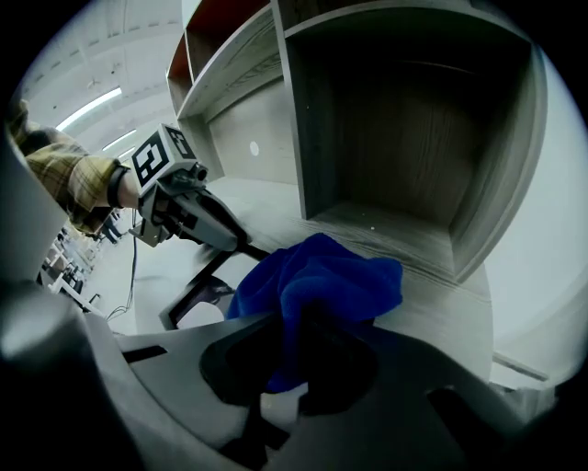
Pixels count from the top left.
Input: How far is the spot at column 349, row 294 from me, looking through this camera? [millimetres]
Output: approx. 97 mm
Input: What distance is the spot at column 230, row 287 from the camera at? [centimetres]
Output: approx. 15.1 cm
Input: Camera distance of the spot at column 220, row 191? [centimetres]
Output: approx. 46.4 cm
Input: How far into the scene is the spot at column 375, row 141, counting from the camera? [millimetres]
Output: approx. 198 mm
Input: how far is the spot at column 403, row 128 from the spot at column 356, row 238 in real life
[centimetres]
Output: approx. 20.2 cm
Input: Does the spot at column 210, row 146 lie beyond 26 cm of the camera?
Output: yes
